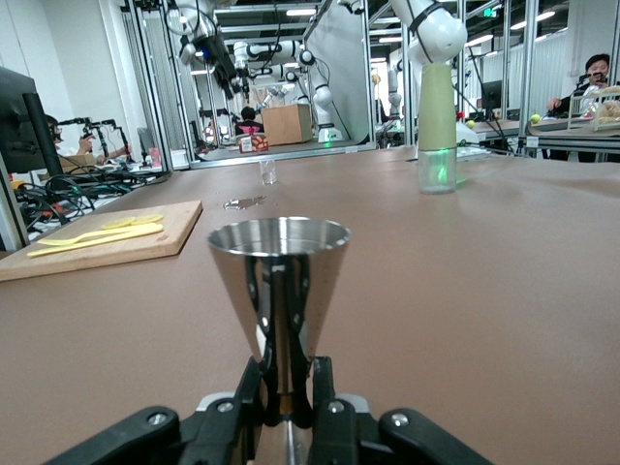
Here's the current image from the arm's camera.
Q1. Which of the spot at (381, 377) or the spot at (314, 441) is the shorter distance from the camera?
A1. The spot at (314, 441)

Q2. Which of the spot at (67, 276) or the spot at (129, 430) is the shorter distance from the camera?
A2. The spot at (129, 430)

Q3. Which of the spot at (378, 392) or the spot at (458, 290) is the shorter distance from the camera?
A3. The spot at (378, 392)

